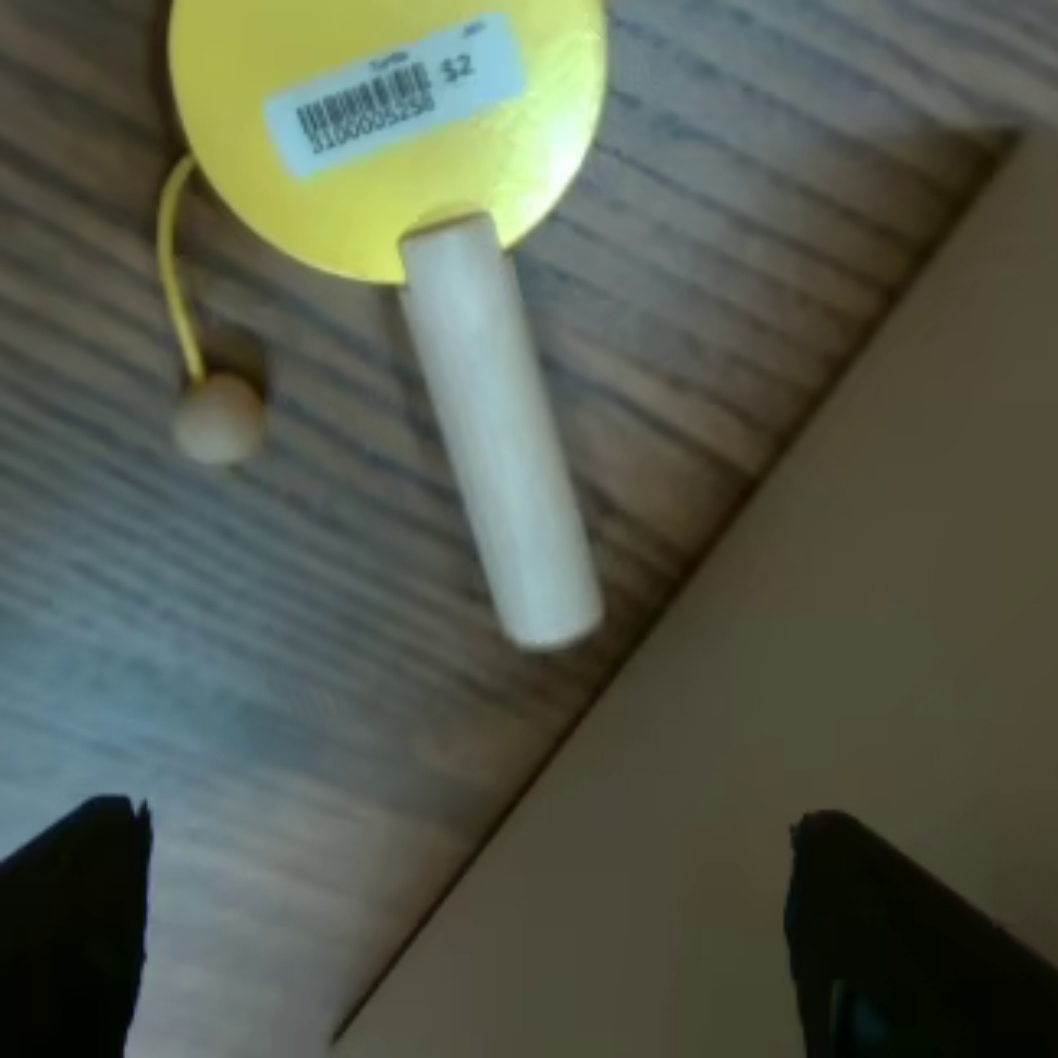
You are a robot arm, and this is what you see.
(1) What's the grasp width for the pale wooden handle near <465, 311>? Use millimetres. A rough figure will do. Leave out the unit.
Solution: 14
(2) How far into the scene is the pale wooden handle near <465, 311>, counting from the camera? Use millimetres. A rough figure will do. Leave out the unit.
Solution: 131
